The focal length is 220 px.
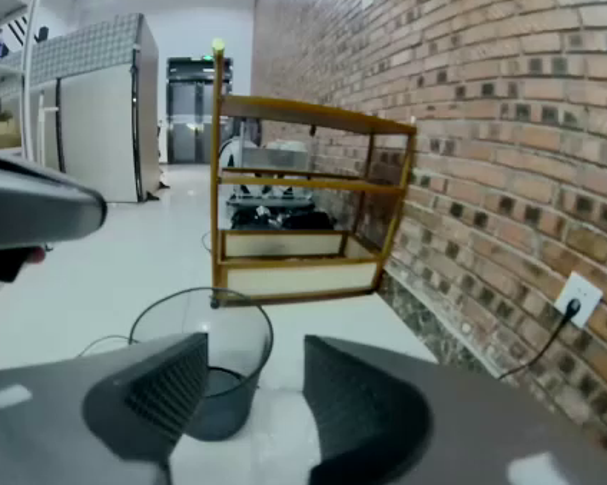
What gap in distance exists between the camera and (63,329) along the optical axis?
0.400 meters

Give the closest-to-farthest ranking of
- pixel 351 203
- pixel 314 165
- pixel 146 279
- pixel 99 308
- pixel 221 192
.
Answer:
pixel 99 308 < pixel 146 279 < pixel 351 203 < pixel 221 192 < pixel 314 165

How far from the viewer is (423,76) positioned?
0.649 m

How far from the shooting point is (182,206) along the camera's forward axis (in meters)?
1.694

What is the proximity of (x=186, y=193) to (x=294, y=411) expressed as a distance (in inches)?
89.89

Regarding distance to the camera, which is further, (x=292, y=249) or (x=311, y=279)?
(x=292, y=249)

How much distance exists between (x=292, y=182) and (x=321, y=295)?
0.448 m

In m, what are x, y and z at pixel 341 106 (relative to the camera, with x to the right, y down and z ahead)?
(0.251, -0.790, 1.175)

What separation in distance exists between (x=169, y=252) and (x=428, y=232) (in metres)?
1.140

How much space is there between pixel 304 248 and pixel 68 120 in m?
2.380

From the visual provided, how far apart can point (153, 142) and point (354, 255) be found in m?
2.268

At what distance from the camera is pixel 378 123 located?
2.082 feet

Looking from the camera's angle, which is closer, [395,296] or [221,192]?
[395,296]

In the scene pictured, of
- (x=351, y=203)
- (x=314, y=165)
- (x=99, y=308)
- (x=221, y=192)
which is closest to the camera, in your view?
(x=99, y=308)

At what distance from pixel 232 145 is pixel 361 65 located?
88.1cm

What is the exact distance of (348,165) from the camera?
1167 millimetres

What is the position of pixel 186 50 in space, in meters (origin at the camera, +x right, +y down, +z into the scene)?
(-2.287, -4.219, 3.287)

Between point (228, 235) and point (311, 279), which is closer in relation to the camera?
point (311, 279)

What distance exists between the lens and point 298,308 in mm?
794

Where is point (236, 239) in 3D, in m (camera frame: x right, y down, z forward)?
(-0.286, -0.012, 0.907)

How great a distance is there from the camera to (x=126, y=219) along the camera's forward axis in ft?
4.158

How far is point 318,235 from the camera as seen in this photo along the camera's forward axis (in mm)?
1041

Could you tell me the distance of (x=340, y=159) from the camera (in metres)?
1.239
